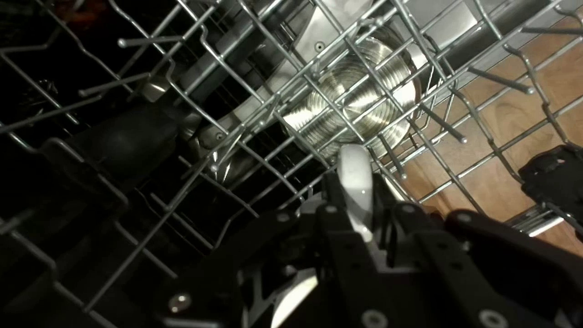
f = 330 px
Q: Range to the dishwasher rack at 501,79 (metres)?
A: 0.219
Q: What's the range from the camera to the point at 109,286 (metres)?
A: 0.212
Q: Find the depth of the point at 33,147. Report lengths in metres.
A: 0.226
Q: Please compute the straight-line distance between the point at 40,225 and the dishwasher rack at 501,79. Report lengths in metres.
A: 0.294
